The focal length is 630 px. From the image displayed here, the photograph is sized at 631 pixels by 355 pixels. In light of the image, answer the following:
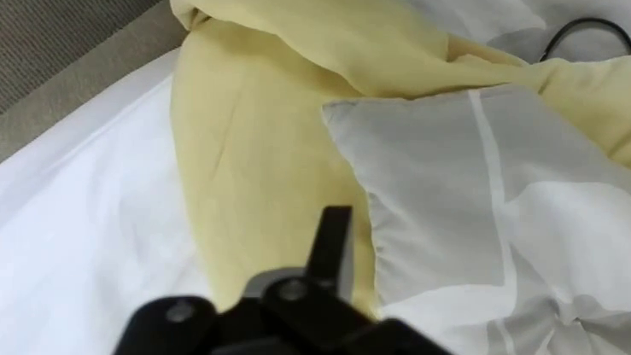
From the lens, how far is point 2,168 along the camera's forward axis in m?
0.527

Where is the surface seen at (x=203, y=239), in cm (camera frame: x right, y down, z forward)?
(-6.3, 3.5, 37.1)

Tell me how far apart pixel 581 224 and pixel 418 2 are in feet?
0.554

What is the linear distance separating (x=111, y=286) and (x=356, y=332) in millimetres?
308

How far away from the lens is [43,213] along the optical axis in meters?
0.382

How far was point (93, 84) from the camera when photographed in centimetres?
63.4

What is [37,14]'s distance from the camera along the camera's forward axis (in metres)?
0.956

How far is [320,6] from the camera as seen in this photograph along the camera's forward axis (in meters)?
0.322

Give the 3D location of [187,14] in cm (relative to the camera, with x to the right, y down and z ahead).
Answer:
(-7.7, -9.9, 39.3)

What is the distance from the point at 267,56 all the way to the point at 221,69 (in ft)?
0.093

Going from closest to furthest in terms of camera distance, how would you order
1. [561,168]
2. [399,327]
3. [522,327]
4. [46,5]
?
[399,327], [561,168], [522,327], [46,5]

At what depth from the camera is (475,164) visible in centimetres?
30.1

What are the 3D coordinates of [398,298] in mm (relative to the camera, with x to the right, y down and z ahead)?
(44, 64, 328)

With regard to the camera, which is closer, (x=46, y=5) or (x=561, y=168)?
(x=561, y=168)

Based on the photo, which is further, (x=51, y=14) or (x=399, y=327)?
(x=51, y=14)

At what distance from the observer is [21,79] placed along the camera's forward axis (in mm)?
968

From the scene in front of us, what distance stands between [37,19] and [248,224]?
73.6 centimetres

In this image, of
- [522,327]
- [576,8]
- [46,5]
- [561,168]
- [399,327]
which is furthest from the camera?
[46,5]

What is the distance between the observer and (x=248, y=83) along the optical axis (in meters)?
0.359

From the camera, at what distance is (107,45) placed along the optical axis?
694 mm

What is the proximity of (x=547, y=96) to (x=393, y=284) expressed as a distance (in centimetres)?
13.7

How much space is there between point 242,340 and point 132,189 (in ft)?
0.928
